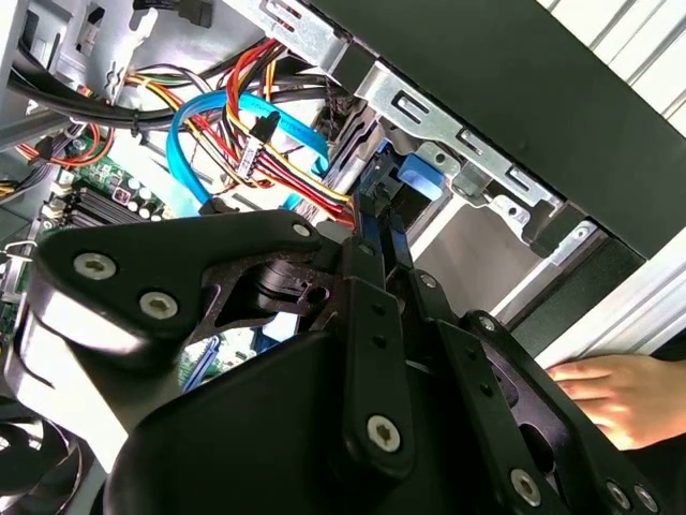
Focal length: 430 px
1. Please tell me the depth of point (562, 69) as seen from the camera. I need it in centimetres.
12.3 cm.
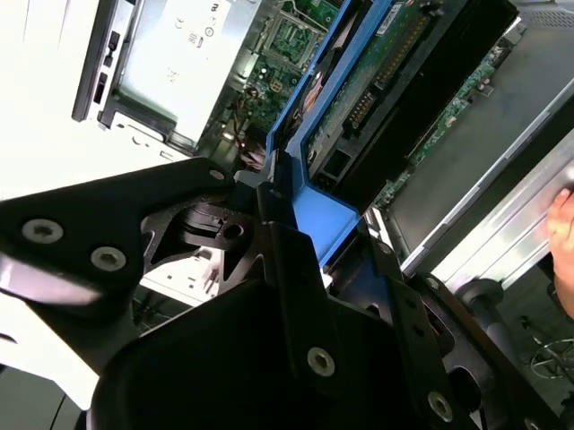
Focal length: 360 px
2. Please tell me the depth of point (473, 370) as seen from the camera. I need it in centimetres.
9.7 cm.
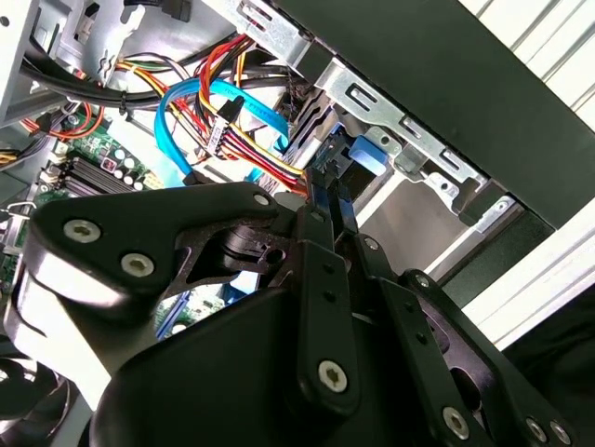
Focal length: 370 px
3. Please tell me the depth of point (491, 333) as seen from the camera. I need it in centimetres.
42.5 cm.
